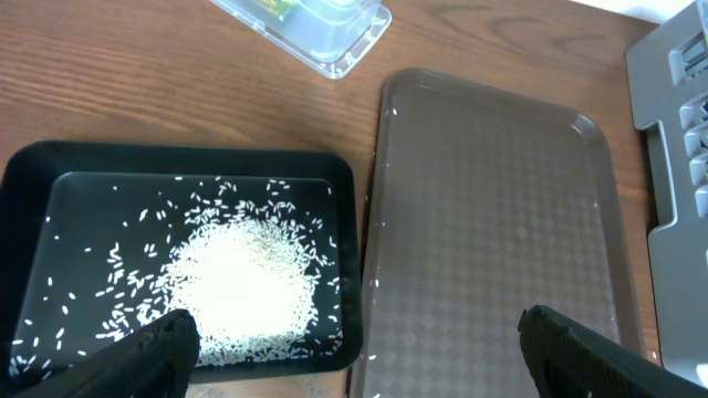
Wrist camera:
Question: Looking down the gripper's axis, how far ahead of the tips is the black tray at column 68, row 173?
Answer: About 21.8 cm.

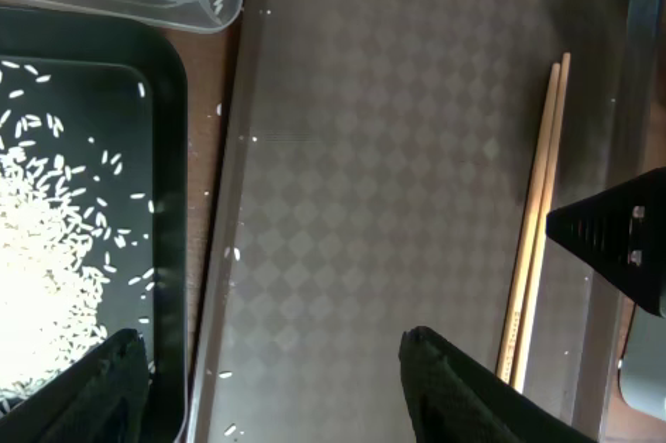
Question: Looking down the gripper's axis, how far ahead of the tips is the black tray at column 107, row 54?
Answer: About 14.6 cm.

